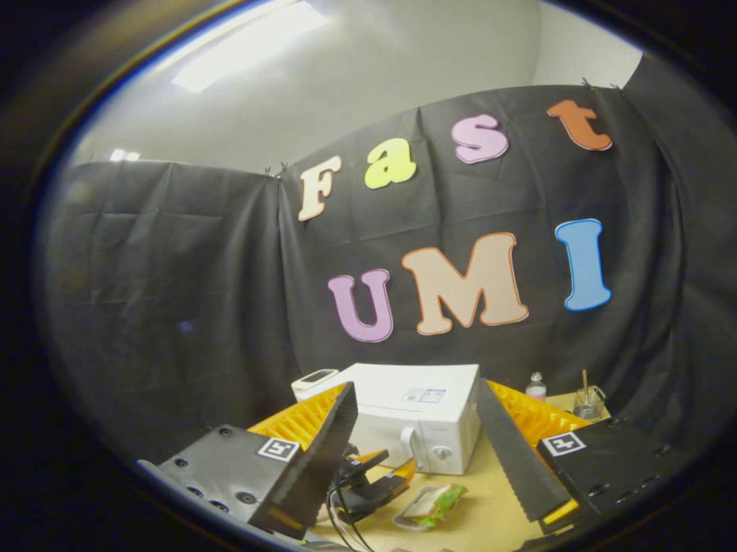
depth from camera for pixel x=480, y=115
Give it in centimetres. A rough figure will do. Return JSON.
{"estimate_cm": 65}
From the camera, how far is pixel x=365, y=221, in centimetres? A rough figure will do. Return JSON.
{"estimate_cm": 91}
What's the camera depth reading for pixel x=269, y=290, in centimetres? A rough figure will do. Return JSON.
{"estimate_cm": 109}
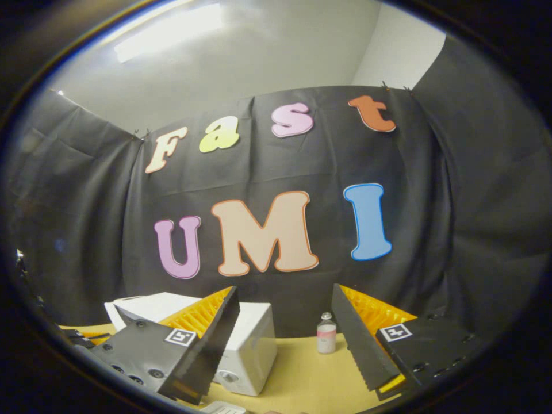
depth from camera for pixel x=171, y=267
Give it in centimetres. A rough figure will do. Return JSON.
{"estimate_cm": 68}
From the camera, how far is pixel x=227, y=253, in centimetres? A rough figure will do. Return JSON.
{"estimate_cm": 65}
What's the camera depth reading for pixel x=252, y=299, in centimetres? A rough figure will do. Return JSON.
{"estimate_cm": 59}
